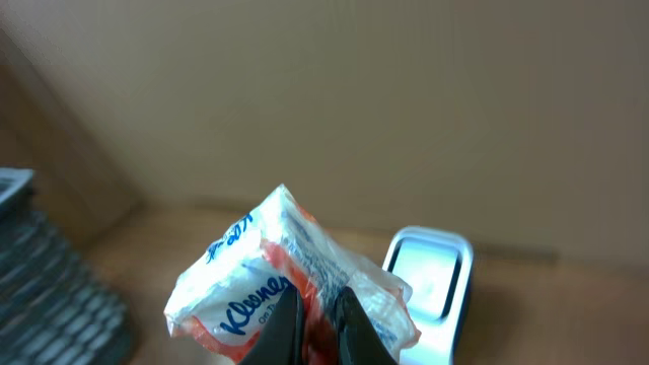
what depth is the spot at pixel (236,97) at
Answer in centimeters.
approx. 45.6 cm
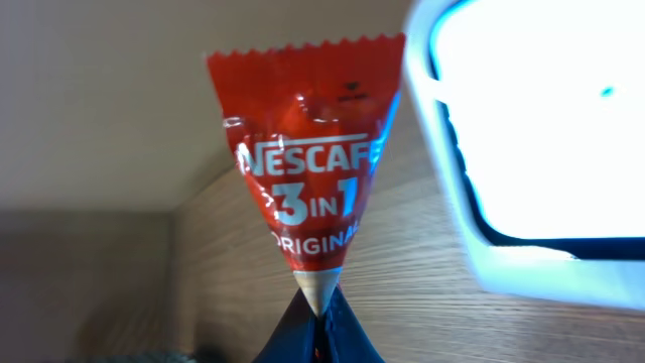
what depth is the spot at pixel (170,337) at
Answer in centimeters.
approx. 66.7 cm
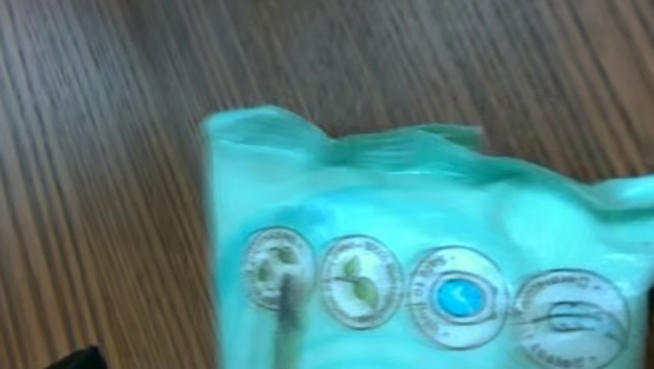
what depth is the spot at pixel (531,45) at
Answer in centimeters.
approx. 10.2 cm
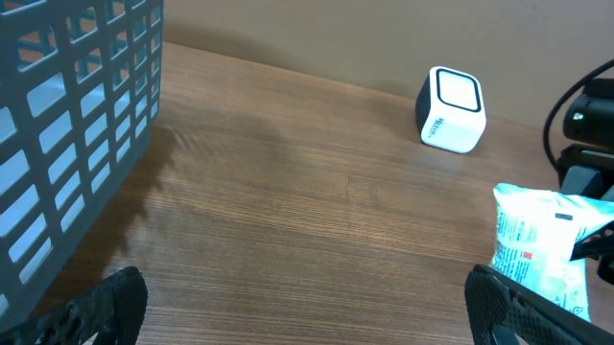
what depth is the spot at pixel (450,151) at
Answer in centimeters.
approx. 49.0 cm
